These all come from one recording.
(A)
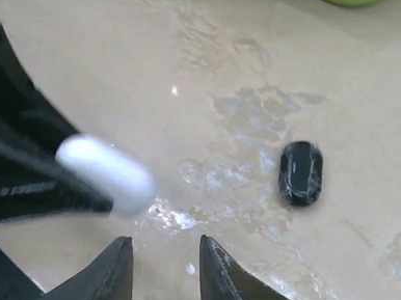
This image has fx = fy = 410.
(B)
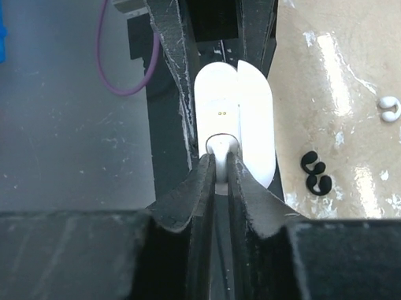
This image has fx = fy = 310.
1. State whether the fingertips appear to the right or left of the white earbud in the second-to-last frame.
right
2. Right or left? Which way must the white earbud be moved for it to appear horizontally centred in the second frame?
left
